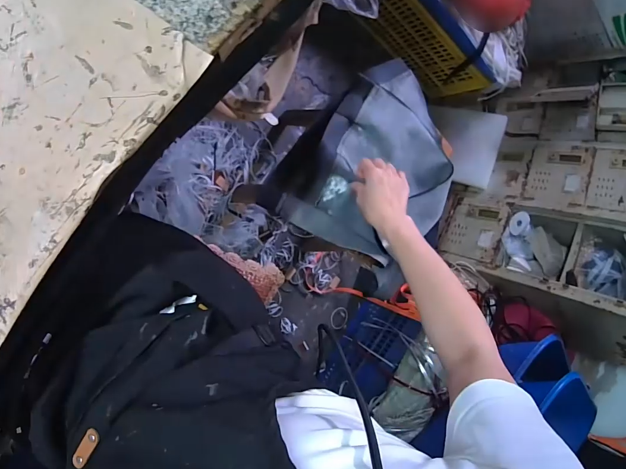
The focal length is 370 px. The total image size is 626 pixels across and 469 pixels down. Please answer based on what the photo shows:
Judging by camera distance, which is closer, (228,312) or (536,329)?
(228,312)

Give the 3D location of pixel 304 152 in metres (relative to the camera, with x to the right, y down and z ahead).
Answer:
(-0.012, -0.141, 0.626)

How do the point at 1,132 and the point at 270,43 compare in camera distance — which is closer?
the point at 1,132

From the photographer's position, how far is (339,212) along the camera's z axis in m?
0.605

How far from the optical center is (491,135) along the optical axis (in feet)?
3.450

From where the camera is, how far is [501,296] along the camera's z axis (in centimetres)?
83.8

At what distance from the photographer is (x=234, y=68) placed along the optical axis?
0.324 m

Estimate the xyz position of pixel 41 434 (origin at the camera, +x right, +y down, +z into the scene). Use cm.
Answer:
(-28.3, 23.4, 27.7)

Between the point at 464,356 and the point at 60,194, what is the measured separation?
1.305ft

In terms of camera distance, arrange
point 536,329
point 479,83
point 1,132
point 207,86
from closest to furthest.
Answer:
point 1,132 → point 207,86 → point 536,329 → point 479,83

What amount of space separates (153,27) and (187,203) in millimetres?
675

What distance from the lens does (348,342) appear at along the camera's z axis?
3.654 ft

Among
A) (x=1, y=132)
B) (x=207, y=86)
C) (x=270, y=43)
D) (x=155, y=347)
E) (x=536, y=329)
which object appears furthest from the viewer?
(x=536, y=329)

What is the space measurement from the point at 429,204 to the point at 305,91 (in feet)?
1.926

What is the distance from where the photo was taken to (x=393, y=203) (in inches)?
19.63

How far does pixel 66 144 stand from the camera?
0.694ft

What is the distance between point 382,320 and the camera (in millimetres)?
1102

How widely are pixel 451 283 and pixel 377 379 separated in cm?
64.2

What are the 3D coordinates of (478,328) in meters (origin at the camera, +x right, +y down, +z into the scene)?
(0.181, 0.099, 0.357)

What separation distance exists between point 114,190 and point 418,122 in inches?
20.74

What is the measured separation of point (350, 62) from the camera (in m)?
1.133

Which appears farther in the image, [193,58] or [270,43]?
[270,43]

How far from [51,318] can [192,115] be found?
0.846ft
